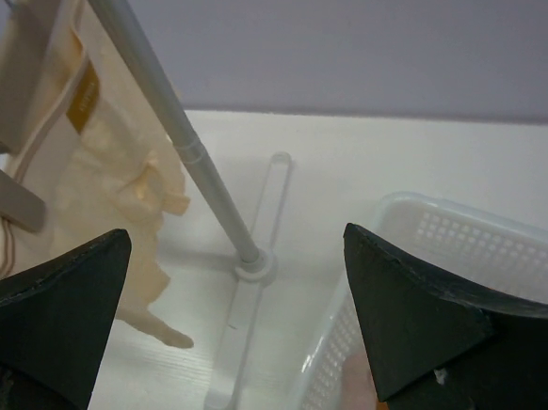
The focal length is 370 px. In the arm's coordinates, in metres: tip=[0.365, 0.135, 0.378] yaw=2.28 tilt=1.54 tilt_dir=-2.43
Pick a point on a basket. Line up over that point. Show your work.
Basket: pixel (498, 252)
Where the gripper would land: (295, 371)
Gap right in the image ≈ 0.227 m
Gap up in the image ≈ 0.112 m
Image right, in the arm's axes = (cos(yaw), sin(yaw)) = (cos(2.28), sin(2.28)) = (-0.651, 0.759)
Image up, in the arm's axes = (-sin(yaw), cos(yaw)) = (-0.759, -0.651)
Move = gap right × image right + gap up × image up = 0.227 × (-0.651, 0.759) + 0.112 × (-0.759, -0.651) = (-0.233, 0.099) m
New position = tip + move = (0.365, 0.135) + (-0.233, 0.099) = (0.132, 0.234) m
Distance to move = √((-0.233)² + 0.099²) = 0.253 m
Lined up already (within 0.02 m)? 0.253 ≥ 0.02, so no
